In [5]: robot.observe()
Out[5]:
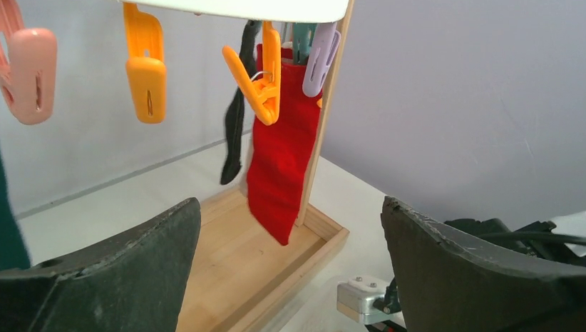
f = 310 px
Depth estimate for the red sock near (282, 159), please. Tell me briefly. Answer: Roughly 13.5 in from the viewpoint.
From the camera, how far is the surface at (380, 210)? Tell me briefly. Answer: That's 29.8 in.
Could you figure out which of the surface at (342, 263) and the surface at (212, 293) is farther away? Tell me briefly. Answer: That would be the surface at (342, 263).
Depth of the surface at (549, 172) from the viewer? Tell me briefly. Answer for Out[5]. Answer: Close to 24.7 in.
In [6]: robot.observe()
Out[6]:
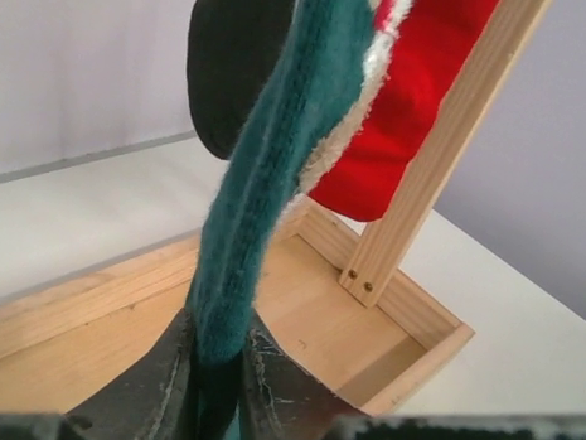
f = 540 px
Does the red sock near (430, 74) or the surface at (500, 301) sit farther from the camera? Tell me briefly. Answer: Looks like the surface at (500, 301).
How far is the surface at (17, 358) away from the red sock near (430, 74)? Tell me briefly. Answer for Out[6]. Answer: approx 14.6 in
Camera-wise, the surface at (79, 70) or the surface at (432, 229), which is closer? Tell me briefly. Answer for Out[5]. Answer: I'd say the surface at (432, 229).
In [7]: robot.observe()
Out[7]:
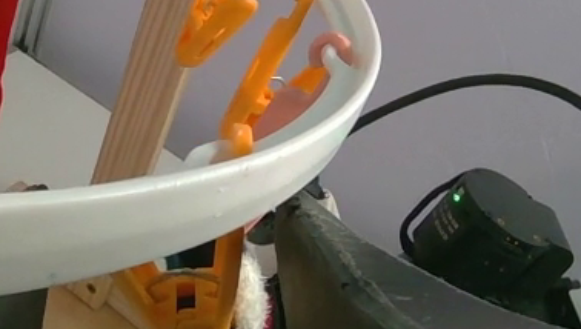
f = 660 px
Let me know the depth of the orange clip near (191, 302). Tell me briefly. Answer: I'd estimate 5.6 in.
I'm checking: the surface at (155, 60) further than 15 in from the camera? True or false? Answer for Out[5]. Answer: False.
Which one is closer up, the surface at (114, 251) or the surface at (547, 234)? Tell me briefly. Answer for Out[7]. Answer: That's the surface at (114, 251).
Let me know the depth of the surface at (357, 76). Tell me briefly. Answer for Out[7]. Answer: Its depth is about 6.6 in.
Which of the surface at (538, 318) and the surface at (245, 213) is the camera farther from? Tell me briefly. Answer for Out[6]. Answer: The surface at (538, 318), by depth.
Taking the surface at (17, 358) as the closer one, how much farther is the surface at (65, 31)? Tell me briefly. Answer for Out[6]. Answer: The surface at (65, 31) is 6.0 in farther back.
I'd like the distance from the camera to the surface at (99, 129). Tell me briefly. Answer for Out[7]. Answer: Close to 33.2 in.
